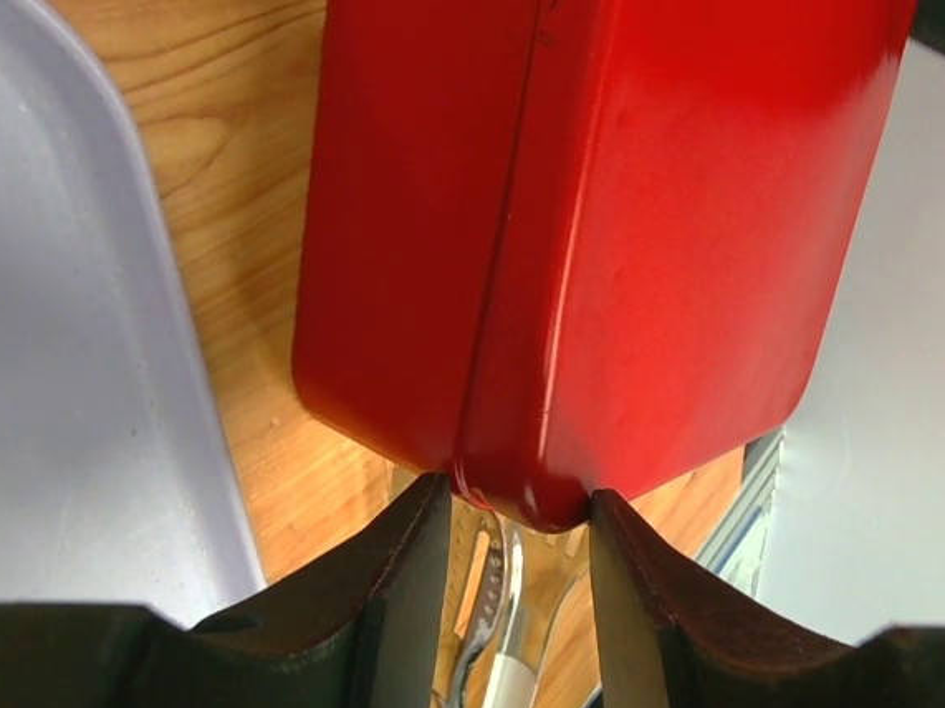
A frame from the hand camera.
Q1. Is the tray located at (23, 478) on the gripper's right or left side?
A: left B: right
A1. A

Q2. What's the depth of the tray located at (23, 478) in this frame?
A: 5.9 centimetres B: 12.5 centimetres
A2. B

